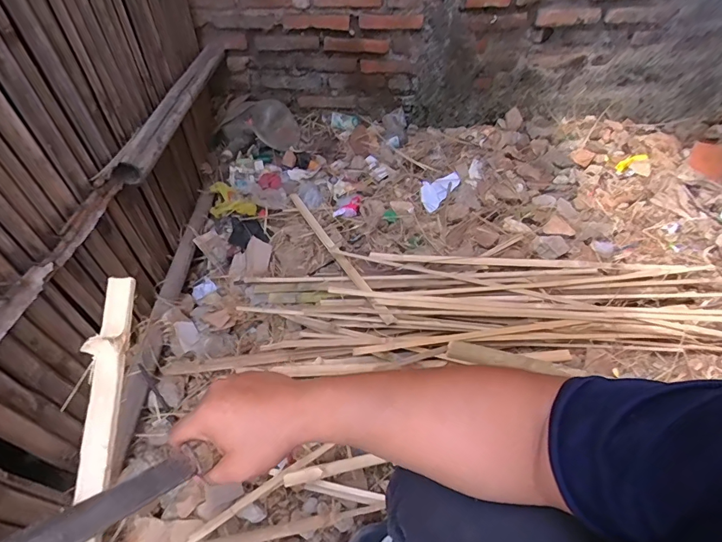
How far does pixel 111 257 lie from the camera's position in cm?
81.8

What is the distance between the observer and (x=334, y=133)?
142.5cm

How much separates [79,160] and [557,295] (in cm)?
101.5

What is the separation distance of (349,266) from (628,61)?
1351 mm

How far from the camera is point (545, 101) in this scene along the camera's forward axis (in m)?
1.415

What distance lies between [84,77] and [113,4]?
20.9cm

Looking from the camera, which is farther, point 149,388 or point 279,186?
point 279,186

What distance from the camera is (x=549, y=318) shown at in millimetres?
942

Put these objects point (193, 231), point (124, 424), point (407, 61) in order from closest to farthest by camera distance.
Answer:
point (124, 424)
point (193, 231)
point (407, 61)

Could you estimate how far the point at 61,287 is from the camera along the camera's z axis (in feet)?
2.276

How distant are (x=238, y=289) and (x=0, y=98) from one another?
0.577 m

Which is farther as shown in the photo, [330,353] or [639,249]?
[639,249]

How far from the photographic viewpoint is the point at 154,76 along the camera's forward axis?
1.031 m

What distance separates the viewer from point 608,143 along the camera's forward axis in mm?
1509

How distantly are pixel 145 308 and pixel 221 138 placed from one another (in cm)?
70.8

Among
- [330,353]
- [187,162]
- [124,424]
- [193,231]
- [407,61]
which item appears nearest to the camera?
[124,424]

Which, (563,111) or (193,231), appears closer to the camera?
(193,231)

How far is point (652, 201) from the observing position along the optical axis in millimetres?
1242

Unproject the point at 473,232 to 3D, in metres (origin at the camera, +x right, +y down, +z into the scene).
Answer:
(0.307, -0.104, 1.152)

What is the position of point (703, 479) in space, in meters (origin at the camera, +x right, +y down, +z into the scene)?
(0.210, 0.128, 0.259)

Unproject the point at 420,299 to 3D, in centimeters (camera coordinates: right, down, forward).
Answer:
(13.4, 6.6, 95.5)

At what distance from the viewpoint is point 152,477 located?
13.53 inches

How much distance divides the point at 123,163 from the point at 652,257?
1.322 metres
